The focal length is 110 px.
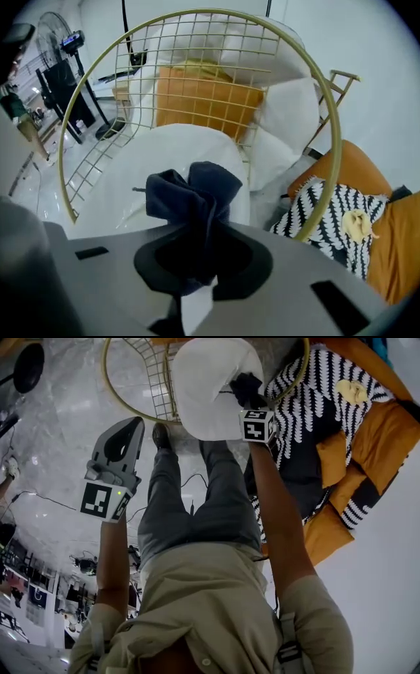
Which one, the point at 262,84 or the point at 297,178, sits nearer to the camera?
the point at 262,84

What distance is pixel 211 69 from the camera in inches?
12.14

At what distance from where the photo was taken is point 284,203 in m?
0.646

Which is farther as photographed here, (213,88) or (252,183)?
(252,183)

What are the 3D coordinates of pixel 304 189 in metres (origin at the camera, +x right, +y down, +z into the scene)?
(0.426, 0.099, 0.395)

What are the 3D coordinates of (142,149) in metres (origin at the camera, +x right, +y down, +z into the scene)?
(-0.163, -0.046, 0.235)

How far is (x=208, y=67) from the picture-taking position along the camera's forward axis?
30.5 cm

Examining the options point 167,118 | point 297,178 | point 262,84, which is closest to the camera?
point 262,84

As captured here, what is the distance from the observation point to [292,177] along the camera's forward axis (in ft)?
2.597

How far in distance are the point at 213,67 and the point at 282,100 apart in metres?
0.265

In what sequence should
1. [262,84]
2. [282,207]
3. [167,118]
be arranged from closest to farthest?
[262,84]
[167,118]
[282,207]

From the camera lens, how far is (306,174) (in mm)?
425

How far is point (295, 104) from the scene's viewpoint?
0.870ft

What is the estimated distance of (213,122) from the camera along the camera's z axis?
380mm

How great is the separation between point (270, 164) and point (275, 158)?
33 mm

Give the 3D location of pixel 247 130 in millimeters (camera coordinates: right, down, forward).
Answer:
(164, -164, 446)

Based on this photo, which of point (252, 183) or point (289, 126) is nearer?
point (289, 126)

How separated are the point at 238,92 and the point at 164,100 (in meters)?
0.271

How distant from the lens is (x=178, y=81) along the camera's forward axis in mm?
305

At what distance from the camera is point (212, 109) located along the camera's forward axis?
348 mm

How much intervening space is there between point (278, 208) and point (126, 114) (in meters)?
1.692

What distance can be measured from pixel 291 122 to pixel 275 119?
2.39 inches

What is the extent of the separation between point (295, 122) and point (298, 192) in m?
0.320
